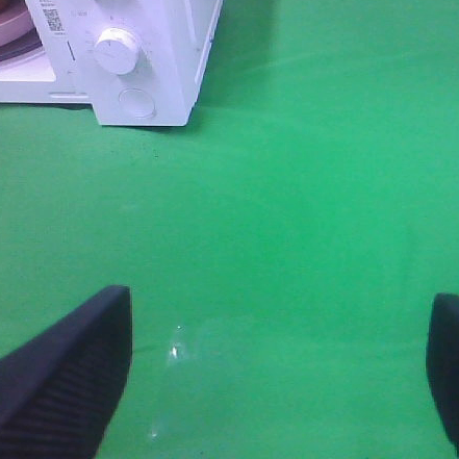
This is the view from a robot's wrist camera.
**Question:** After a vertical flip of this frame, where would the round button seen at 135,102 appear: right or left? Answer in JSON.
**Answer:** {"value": "left"}

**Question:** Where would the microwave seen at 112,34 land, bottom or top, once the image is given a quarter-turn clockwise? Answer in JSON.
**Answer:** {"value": "top"}

